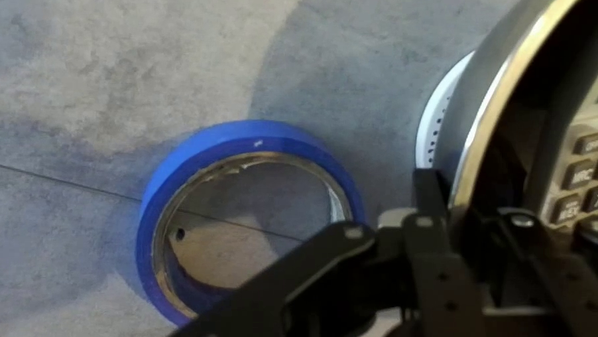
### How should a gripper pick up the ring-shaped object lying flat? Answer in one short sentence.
Pinch its rim with one finger inside the hole and the other outside, then lift straight up.

### Distance from the blue tape roll seen at (255, 136) to the surface at (313, 46), in meters? Reply in plain English.
About 0.049 metres apart.

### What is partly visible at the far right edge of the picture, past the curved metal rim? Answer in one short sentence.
It is part of a light-coloured device with rows of dark, labelled buttons.

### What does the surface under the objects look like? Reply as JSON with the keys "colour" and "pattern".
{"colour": "grey", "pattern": "mottled, with a thin dark seam line"}

### depth from camera for the blue tape roll seen at (255, 136)
Give it in meters. Reply in plain English.
Maybe 0.197 metres.

